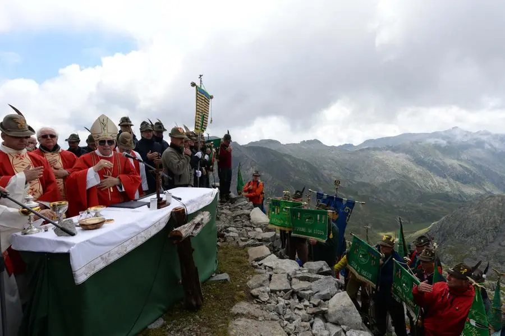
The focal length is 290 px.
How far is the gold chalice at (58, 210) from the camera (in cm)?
385.0
